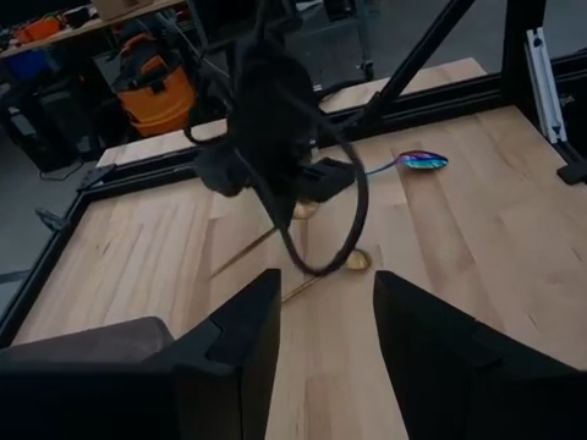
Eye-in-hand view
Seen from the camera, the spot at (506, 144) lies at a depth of 539 mm.
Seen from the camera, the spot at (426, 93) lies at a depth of 648 mm.
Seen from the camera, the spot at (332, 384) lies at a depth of 361 mm.
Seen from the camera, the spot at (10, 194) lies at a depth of 2802 mm.
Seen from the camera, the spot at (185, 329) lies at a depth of 451 mm.
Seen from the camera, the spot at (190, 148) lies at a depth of 722 mm.
